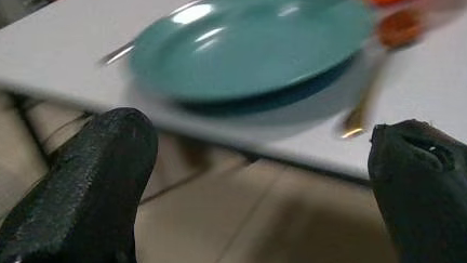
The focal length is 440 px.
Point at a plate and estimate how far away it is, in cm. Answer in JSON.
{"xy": [251, 42], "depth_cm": 45.9}
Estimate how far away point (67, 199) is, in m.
0.07
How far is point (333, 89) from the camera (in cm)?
37.6
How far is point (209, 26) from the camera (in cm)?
48.6
